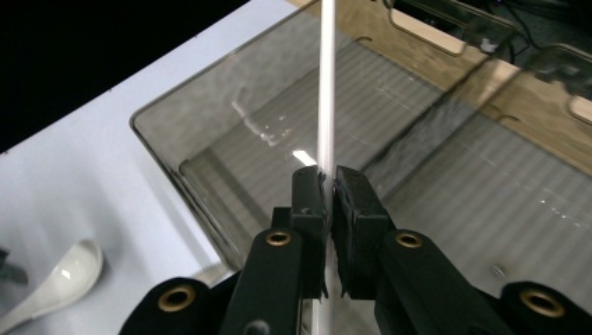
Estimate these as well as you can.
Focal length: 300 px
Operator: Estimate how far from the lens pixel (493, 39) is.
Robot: approx. 9.4 in
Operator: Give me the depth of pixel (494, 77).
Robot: approx. 10.4 in
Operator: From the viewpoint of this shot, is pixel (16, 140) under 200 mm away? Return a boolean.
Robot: false
